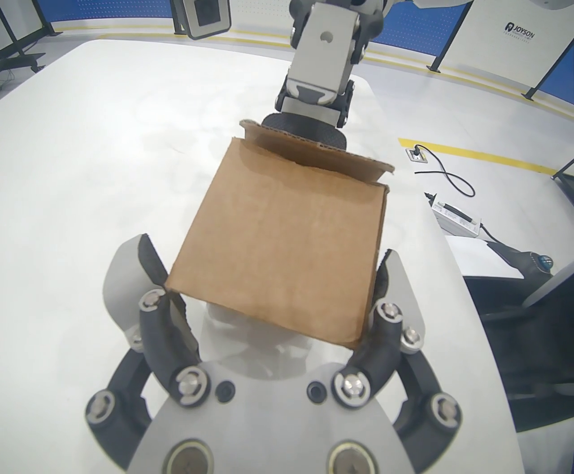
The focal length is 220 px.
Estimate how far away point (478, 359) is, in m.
0.158
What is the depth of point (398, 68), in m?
2.208
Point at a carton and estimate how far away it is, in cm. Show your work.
Location: (287, 251)
Edges: (201, 203), (377, 259)
Apparent span = √((377 − 201)² + (259 − 203)²) = 185 px
True span ≈ 8.7 cm
Distance = focal length × true span / apparent span = 220 × 8.7 / 185 = 10.3 cm
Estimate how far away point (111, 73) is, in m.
0.323
